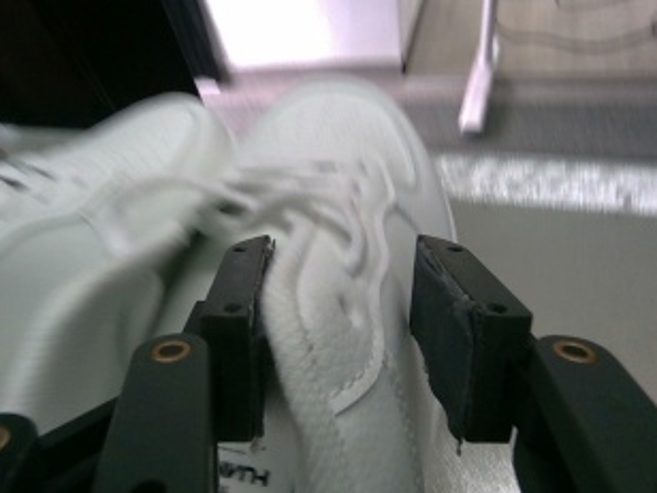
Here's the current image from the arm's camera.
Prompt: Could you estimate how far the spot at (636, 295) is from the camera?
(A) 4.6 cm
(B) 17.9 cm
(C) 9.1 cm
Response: (B)

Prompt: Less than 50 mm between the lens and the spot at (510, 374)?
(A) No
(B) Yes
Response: (A)

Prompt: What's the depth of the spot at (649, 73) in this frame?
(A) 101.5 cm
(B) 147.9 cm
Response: (B)

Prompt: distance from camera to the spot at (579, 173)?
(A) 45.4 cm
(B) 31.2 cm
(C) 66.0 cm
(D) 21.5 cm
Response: (D)

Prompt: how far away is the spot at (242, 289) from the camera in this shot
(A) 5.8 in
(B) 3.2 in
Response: (B)

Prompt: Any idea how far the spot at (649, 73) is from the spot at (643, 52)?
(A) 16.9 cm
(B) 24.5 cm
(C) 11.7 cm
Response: (C)

